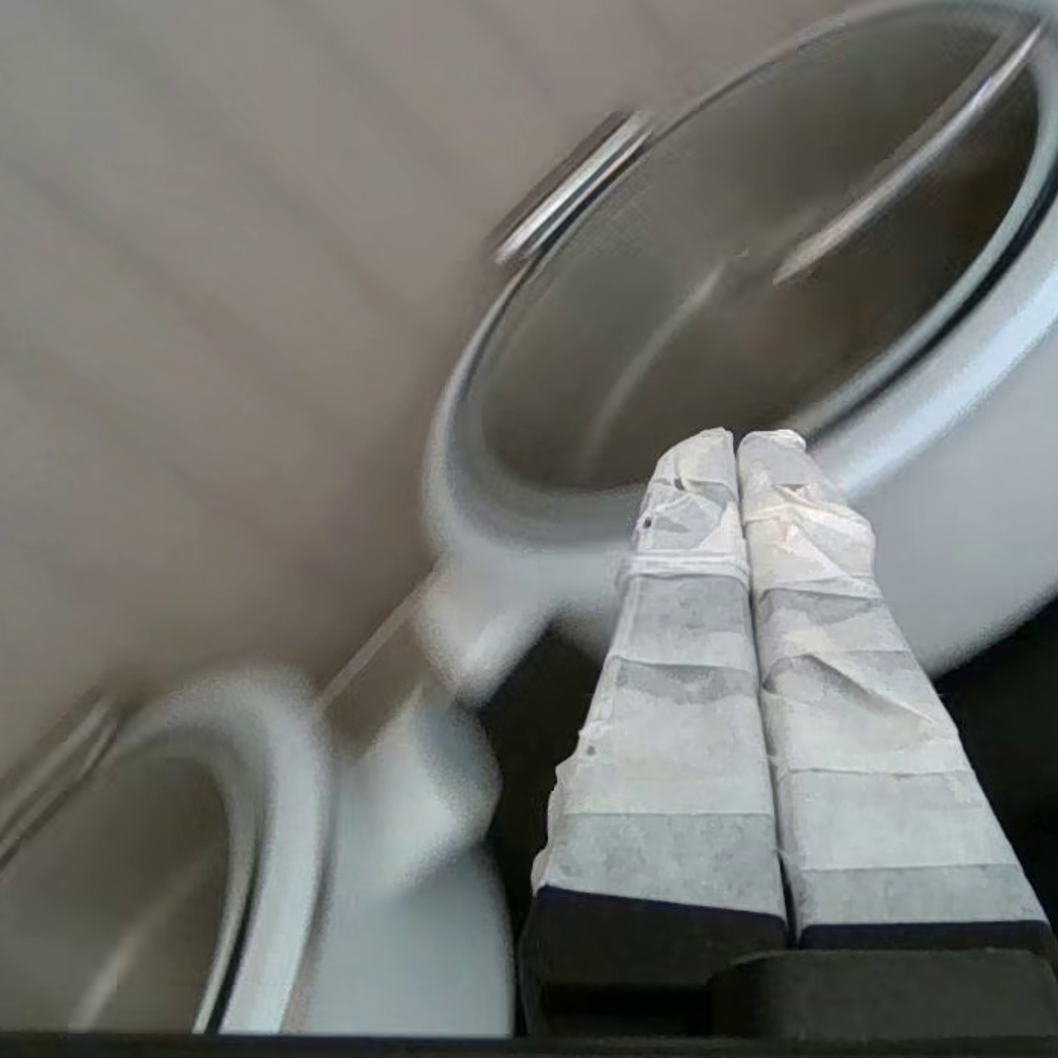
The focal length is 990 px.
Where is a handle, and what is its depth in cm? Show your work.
Position in the image: (539, 210)
Opposite edges: (495, 262), (644, 113)
Size in pixels = sqrt((644 - 495)^2 + (262 - 113)^2) = 211 px
Actual size: about 12.9 cm
Distance from the camera = focal length * actual size / size in pixels = 990 * 12.9 / 211 = 60.5 cm
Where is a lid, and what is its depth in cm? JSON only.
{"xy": [654, 342], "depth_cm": 55.3}
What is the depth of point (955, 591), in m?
0.331
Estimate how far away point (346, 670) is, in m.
0.627
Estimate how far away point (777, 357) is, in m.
0.510
